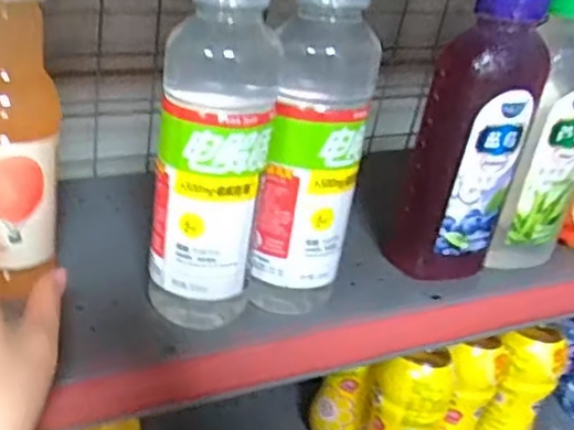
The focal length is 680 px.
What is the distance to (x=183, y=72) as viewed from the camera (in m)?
0.371

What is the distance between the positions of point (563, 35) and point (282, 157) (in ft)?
0.764

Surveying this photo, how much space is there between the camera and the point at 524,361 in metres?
0.700

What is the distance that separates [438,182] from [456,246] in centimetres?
5.0

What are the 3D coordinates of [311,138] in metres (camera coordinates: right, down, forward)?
(0.011, -0.043, 0.404)

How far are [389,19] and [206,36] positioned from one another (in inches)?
16.65

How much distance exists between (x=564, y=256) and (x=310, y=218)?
292 millimetres

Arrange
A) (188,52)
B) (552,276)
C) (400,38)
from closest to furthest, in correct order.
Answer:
(188,52) → (552,276) → (400,38)

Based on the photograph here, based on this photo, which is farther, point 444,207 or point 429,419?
point 429,419

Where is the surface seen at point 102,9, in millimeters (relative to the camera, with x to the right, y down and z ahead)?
(-158, -174, 573)

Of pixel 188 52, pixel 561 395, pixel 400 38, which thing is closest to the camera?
pixel 188 52

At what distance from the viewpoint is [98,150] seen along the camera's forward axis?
624mm

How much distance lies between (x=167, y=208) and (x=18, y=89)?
0.362 ft

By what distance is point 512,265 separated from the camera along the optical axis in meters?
0.566

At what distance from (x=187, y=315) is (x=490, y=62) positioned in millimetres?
254

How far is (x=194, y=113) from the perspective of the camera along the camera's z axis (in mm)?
375

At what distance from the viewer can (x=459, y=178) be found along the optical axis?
50.1 centimetres

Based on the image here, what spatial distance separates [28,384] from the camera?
0.886ft

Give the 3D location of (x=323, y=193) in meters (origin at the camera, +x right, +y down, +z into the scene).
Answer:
(0.019, -0.012, 0.422)

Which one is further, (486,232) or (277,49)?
(486,232)

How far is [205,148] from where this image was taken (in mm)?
368

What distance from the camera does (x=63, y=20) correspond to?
1.875 feet

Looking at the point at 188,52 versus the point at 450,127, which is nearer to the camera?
the point at 188,52
